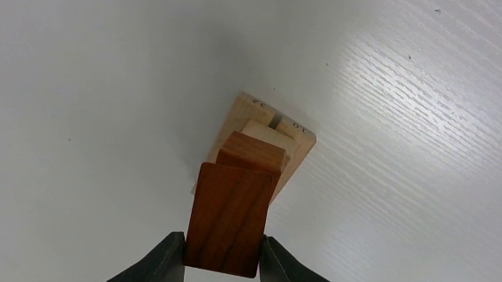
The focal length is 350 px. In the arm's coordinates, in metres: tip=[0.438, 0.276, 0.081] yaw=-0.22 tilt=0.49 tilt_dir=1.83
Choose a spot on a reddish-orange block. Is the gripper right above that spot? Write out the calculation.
Reddish-orange block: pixel (230, 217)
Where the gripper would land: (219, 241)
Offset right in the picture ≈ 0.006 m
Offset up in the picture ≈ 0.015 m
Picture right, in the arm's axes = (cos(yaw), sin(yaw)) = (cos(-0.22), sin(-0.22)) = (0.976, -0.218)
Picture up, in the arm's axes = (-sin(yaw), cos(yaw)) = (0.218, 0.976)
Move = offset right * picture right + offset up * picture up = 0.006 * (0.976, -0.218) + 0.015 * (0.218, 0.976) = (0.009, 0.013) m
Target = tip + move = (0.438, 0.276) + (0.009, 0.013) = (0.447, 0.289) m
Distance to move = sqrt(0.009^2 + 0.013^2) = 0.016 m
Lined up (within 0.02 m)? 0.016 < 0.02, so yes
